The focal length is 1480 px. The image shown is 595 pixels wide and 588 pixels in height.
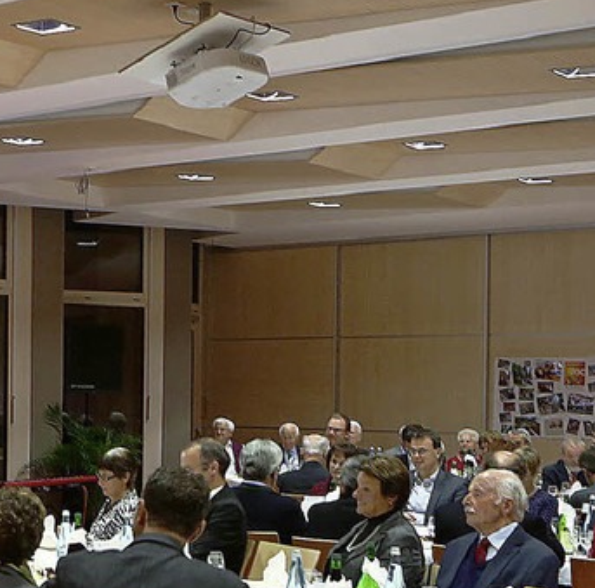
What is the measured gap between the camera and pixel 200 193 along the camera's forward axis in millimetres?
13988

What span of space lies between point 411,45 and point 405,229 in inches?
347

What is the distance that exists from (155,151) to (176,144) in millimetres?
364

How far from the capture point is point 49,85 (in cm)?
834

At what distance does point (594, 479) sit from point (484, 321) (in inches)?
204

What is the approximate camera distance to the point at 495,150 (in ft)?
37.8

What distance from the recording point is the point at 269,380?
17641 mm

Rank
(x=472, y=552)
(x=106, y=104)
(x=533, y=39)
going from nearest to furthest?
(x=472, y=552) < (x=533, y=39) < (x=106, y=104)

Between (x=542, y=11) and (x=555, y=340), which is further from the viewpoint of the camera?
(x=555, y=340)

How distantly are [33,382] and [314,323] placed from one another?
364cm

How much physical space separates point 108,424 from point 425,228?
399 centimetres

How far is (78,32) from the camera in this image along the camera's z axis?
7798 millimetres

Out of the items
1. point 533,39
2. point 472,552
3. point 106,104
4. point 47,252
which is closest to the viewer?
point 472,552

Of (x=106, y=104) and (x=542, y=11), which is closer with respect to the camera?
(x=542, y=11)

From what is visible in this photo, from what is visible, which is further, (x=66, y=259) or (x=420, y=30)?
(x=66, y=259)

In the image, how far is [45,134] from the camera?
10.8 m

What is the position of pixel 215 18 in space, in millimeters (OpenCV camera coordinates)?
(-366, -1240, 6622)

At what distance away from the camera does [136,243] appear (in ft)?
53.6

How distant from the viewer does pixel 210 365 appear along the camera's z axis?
719 inches

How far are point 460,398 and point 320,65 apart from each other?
8.84 m

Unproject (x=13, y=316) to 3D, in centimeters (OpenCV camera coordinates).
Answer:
(-290, 23, 1501)

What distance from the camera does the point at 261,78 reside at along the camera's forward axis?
674cm

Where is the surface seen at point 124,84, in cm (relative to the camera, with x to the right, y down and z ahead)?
(-97, -117, 821)
